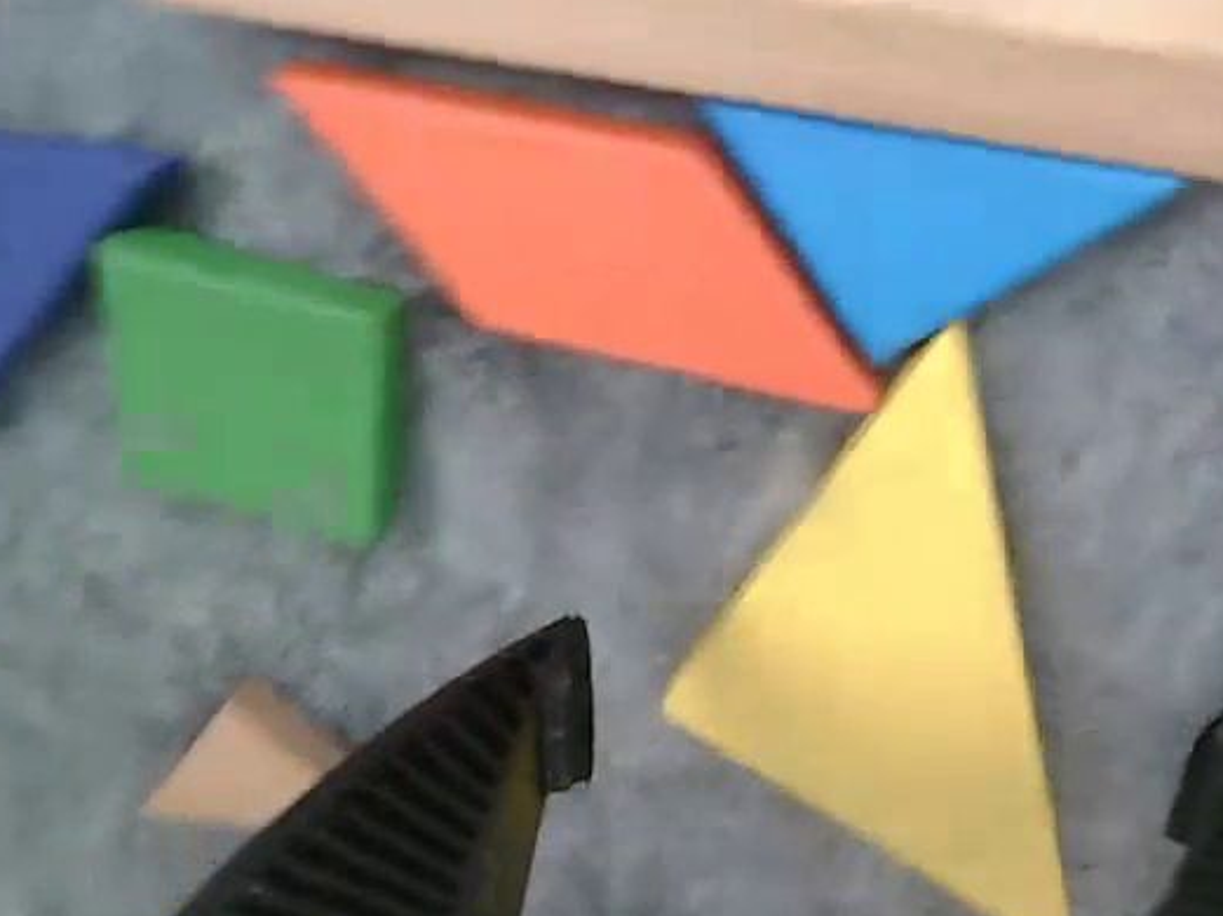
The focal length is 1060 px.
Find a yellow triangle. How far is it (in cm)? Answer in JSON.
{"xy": [893, 628], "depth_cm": 13.8}
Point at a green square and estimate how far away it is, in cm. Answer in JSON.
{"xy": [249, 381], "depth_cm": 13.4}
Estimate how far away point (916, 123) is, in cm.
10.8
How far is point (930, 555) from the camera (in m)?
0.13
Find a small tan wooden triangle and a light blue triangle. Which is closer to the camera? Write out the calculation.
Small tan wooden triangle: at (245, 759), depth ≈ 16.8 cm
Light blue triangle: at (907, 207), depth ≈ 11.2 cm
Depths: 11.2 < 16.8
Closer: light blue triangle
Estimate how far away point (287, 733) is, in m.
0.17
